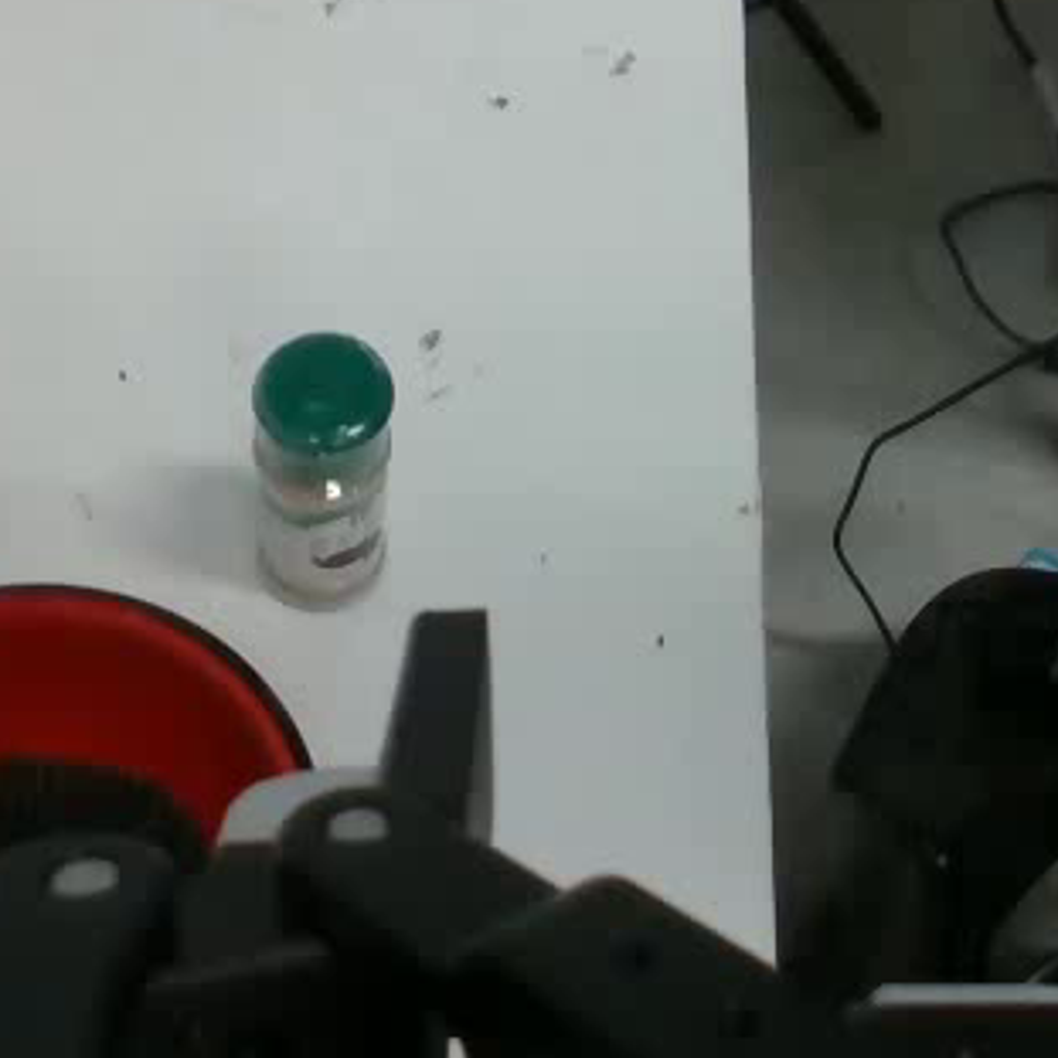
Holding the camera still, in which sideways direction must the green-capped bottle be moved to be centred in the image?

Right.

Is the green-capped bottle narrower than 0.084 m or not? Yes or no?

Yes.

